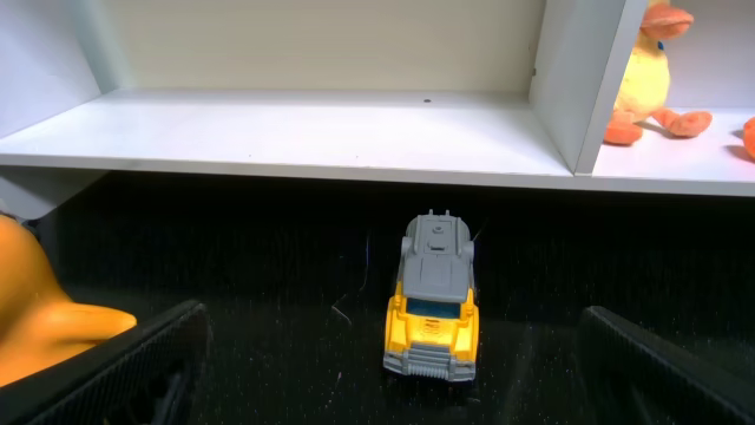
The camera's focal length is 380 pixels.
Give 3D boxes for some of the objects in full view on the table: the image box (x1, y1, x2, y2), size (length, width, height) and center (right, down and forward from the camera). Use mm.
1. yellow toy truck: [383, 210, 479, 381], [92, 54, 73], [37, 61, 261] mm

